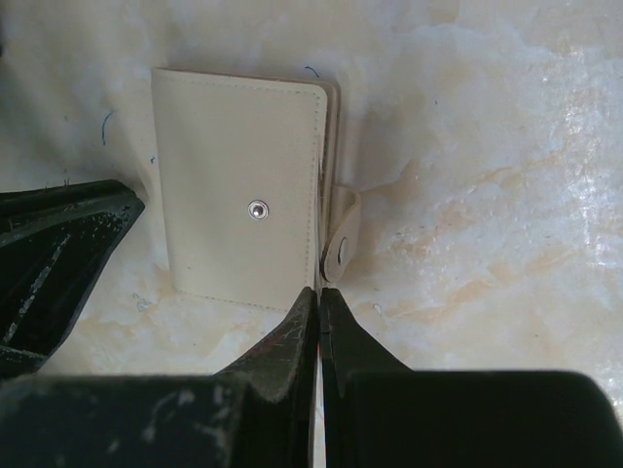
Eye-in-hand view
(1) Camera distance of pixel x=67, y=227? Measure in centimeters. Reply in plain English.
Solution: Looking through the camera, pixel x=67, y=227 is about 17.9 cm away.
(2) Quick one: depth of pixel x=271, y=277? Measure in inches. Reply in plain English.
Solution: The range from the camera to pixel x=271, y=277 is 7.6 in.
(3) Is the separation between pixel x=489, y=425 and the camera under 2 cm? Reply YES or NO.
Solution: NO
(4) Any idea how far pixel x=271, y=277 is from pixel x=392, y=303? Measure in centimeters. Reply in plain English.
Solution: The distance from pixel x=271, y=277 to pixel x=392, y=303 is 5.7 cm.
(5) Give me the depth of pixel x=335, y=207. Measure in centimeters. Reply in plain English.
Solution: Pixel x=335, y=207 sits 18.0 cm from the camera.
